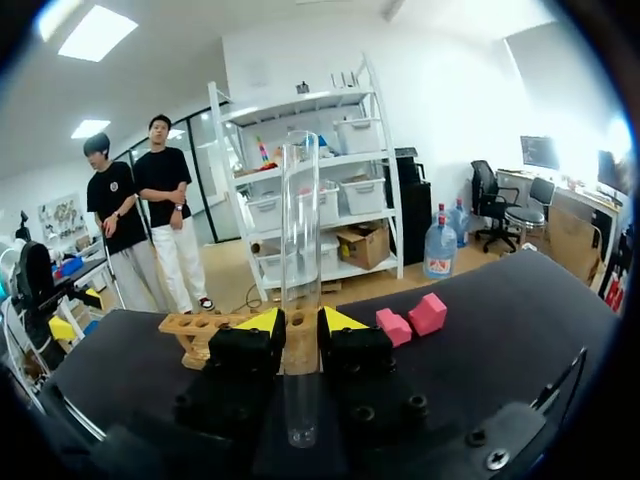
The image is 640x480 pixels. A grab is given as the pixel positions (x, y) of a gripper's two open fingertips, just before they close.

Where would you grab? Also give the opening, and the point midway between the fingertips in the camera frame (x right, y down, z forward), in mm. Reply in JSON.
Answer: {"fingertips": [[410, 305], [428, 342]], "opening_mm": 82, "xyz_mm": [160, 128, 251]}

